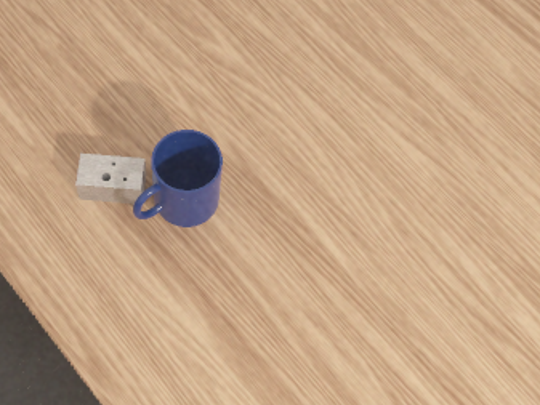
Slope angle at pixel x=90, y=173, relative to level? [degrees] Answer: About 0°
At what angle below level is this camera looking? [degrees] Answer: About 65°
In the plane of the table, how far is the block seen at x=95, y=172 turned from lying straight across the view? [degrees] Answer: About 3°
